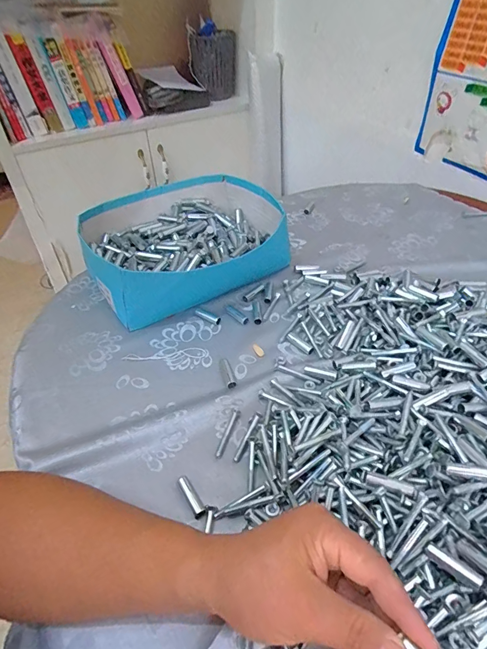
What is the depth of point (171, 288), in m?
0.572
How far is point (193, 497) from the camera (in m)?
0.352
